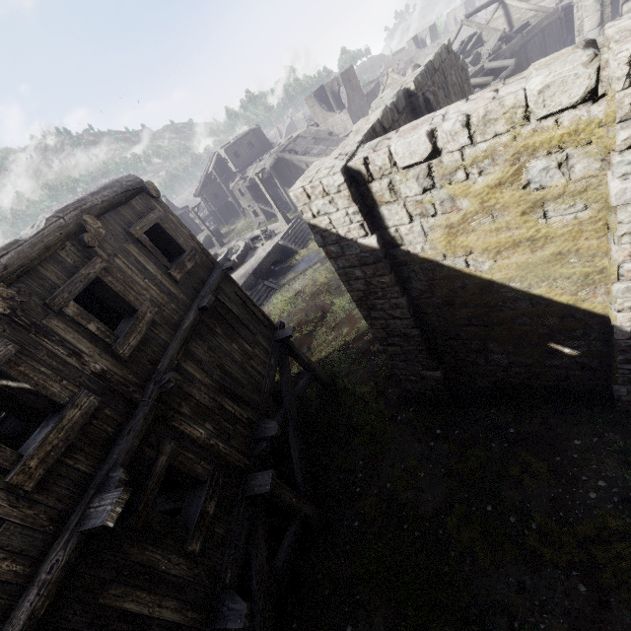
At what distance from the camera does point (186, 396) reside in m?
6.22

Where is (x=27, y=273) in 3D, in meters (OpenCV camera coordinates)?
(-4.28, -0.62, 4.68)

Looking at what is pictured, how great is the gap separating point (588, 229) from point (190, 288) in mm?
7631

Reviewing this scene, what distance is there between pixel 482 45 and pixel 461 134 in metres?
39.4

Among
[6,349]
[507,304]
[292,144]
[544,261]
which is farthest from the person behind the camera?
[292,144]

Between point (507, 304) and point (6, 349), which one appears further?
point (507, 304)

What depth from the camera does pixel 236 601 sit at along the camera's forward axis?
5.00 m

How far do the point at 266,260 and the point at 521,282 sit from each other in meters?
20.4

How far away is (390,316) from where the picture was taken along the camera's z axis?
758cm

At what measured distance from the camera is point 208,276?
8.40 meters

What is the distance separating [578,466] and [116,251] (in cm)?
1011

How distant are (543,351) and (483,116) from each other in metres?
4.89

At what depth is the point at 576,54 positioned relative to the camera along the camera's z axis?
3.63m

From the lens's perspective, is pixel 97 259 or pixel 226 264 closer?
pixel 97 259

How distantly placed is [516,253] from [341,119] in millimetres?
49834

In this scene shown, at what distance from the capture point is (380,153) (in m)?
5.18

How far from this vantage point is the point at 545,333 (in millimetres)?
6344

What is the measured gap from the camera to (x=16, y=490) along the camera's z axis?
3.70 m

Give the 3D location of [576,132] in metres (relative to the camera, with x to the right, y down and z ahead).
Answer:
(3.24, -2.27, 3.92)

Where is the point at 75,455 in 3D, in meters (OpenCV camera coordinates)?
(-3.30, 1.93, 4.33)

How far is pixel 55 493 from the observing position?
13.1ft

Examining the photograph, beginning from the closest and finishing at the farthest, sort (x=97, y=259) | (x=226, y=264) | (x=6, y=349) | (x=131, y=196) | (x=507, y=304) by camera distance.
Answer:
(x=6, y=349)
(x=97, y=259)
(x=507, y=304)
(x=131, y=196)
(x=226, y=264)

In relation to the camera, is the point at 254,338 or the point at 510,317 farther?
the point at 254,338
